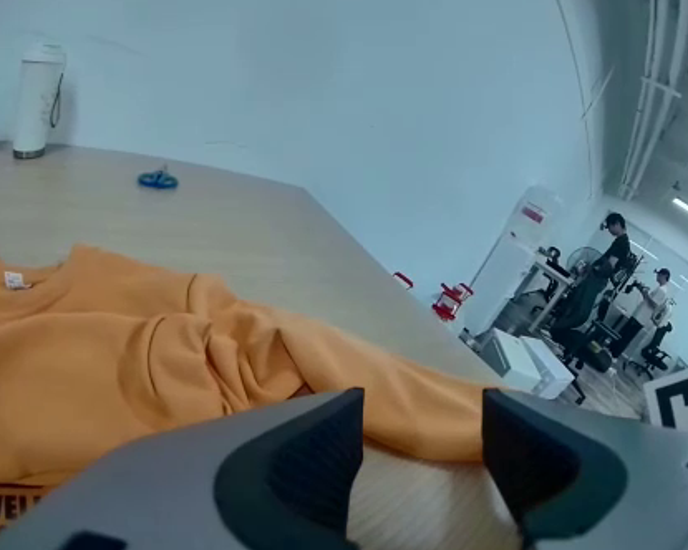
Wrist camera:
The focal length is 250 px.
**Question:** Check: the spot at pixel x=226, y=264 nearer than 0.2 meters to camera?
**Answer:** no

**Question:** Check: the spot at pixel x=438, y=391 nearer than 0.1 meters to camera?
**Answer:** no

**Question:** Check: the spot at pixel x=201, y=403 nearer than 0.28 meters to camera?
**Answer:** yes

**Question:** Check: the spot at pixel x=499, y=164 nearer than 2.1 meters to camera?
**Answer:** yes

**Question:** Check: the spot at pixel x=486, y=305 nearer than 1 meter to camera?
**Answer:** no

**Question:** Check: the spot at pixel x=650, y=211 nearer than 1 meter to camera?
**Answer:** no

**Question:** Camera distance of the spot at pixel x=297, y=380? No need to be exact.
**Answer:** 0.18 meters

